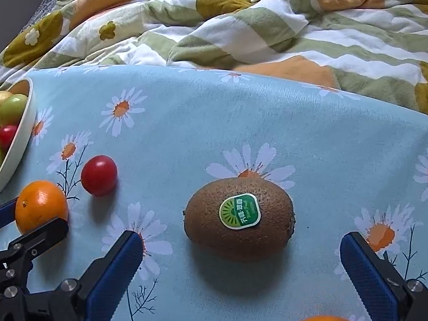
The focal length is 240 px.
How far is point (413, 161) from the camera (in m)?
0.151
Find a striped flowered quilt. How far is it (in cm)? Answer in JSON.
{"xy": [258, 18], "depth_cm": 40.1}
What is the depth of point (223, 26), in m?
0.394
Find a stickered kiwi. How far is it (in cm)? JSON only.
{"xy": [238, 219], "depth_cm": 12.1}
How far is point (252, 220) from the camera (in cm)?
11.9
